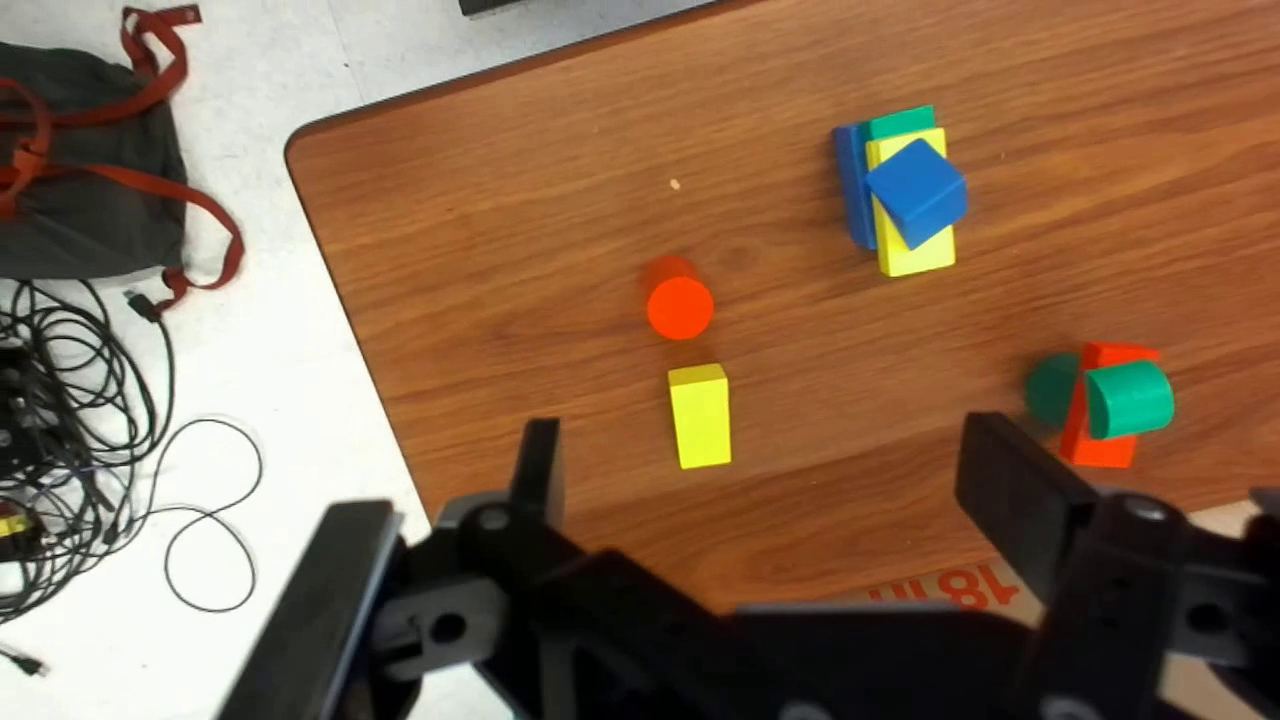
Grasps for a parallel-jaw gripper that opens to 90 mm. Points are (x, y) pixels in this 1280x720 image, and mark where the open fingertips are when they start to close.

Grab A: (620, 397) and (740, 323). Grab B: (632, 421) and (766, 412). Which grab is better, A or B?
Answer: B

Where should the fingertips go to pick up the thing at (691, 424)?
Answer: [[655, 422], [743, 410]]

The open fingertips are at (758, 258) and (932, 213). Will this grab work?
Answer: No

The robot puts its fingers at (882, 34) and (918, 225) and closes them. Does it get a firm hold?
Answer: No

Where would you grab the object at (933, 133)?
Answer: [[838, 209], [968, 176]]

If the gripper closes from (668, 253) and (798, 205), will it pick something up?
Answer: No

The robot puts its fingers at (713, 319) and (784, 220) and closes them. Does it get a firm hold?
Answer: No

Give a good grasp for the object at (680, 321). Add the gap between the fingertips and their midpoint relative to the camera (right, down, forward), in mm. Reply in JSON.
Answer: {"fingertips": [[624, 300], [725, 275]], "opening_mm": 50, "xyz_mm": [16, -35, 353]}

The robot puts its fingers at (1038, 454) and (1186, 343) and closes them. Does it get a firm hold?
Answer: Yes

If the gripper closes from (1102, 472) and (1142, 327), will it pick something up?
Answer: Yes

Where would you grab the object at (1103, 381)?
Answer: [[1066, 472], [1127, 326]]

